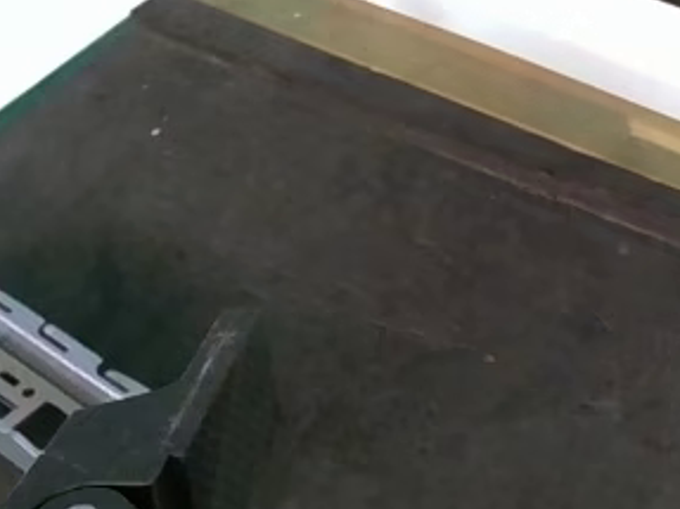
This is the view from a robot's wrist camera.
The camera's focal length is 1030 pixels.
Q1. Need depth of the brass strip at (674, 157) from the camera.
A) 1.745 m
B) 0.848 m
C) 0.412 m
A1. C

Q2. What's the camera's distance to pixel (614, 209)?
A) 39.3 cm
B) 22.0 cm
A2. A

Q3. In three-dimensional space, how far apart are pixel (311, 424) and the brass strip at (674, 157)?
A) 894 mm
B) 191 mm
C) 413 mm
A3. B

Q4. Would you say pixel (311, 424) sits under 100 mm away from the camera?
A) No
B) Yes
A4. A

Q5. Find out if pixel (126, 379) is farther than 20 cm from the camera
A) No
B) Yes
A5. B

